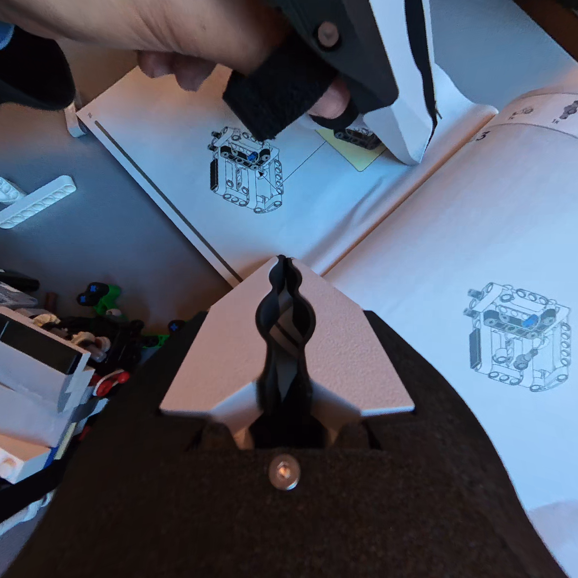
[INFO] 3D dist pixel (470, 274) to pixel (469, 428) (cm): 9.0
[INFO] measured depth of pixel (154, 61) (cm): 11.1
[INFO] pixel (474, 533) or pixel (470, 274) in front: pixel (474, 533)
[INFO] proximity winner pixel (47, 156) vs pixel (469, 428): pixel (469, 428)
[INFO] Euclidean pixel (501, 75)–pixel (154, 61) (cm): 19.2
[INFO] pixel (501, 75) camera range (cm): 15.8
